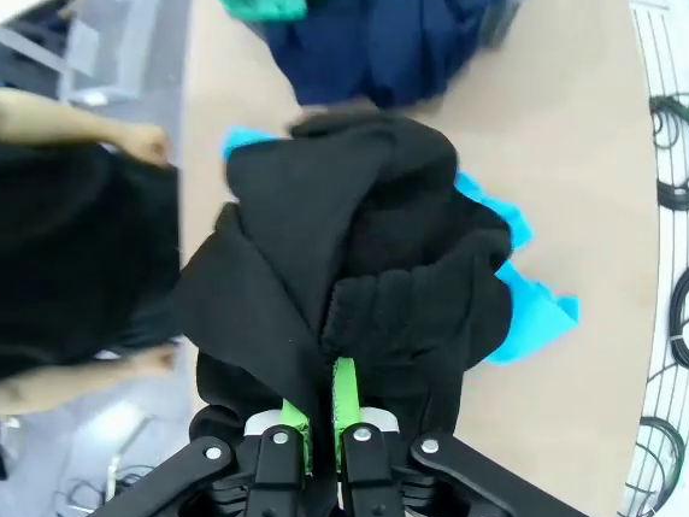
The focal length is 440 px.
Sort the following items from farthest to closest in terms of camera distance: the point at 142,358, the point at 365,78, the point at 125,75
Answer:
1. the point at 125,75
2. the point at 142,358
3. the point at 365,78

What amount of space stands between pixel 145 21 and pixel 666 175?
1794 mm

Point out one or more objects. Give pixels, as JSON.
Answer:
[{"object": "soft black garment", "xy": [360, 260]}]

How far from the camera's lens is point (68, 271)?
1.610ft

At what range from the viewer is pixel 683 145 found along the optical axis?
53.2cm

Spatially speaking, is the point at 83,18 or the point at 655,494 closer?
the point at 655,494

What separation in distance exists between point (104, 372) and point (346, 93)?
577mm

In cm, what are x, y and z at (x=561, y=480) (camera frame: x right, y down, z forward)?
(28.1, 28.3, 46.4)

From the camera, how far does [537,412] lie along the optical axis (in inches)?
18.47

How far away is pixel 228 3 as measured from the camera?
1.132 ft

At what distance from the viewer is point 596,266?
450mm

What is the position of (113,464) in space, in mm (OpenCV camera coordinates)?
(-1040, 925, 1629)

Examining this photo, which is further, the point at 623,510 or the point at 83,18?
the point at 83,18

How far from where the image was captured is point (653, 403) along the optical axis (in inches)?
22.02

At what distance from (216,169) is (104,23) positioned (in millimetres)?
1563

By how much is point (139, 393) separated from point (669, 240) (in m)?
1.77

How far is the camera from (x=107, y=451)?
1.64 meters

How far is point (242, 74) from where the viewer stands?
515mm
